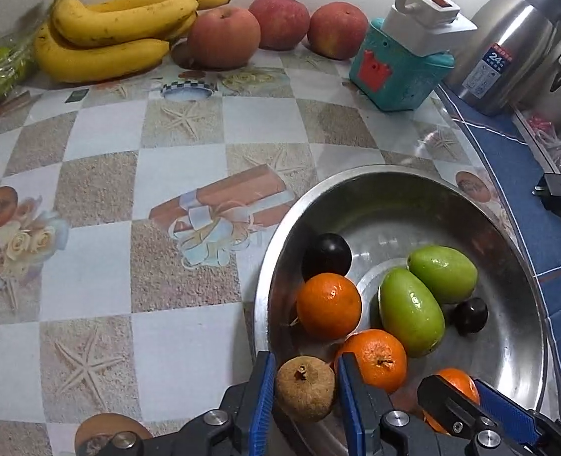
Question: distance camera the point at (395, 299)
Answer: 164 mm

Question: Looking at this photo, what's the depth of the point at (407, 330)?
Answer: 154 mm

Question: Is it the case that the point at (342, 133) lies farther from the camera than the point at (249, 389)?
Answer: yep

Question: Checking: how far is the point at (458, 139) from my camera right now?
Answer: 315 mm

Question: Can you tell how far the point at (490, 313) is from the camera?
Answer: 203 mm

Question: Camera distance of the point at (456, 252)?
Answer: 184 mm

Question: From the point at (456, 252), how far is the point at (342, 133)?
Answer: 142 mm

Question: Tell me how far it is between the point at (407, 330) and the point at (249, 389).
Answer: 108 mm

